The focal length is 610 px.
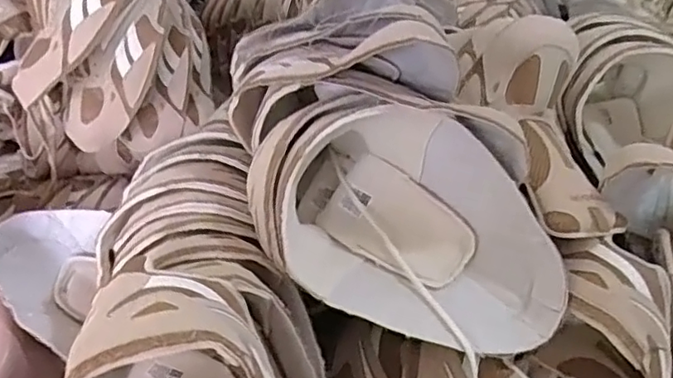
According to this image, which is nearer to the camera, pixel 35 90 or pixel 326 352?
pixel 326 352

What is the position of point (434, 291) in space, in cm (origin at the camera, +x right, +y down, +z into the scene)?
(8.3, 8.6, 51.1)

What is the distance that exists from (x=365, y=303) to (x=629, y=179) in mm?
289

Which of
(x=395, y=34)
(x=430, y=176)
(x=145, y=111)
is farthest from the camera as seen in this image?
(x=145, y=111)

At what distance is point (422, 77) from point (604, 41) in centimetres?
22.9

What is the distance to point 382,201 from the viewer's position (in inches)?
21.83

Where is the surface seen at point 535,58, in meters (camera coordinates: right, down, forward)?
(0.187, -0.123, 0.571)

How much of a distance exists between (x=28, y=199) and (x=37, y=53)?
241 millimetres

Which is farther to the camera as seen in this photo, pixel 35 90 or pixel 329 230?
pixel 35 90

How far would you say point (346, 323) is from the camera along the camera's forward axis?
57.9 centimetres

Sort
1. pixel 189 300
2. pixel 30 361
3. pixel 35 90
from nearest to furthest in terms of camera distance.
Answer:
pixel 189 300, pixel 30 361, pixel 35 90

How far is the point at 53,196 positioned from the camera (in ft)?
2.764

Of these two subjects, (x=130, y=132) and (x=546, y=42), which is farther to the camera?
(x=130, y=132)

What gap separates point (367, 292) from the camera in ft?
1.628

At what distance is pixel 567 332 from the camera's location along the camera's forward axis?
0.573 m

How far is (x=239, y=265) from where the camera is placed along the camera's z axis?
0.488 metres

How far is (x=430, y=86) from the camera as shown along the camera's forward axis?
1.771 feet

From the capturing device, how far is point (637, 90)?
0.710m

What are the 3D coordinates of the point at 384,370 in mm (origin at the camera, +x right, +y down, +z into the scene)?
(43, 161, 542)

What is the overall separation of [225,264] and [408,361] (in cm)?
17.8

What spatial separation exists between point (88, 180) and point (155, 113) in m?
0.173

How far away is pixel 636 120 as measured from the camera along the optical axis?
0.708 meters

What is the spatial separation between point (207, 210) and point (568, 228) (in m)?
0.319
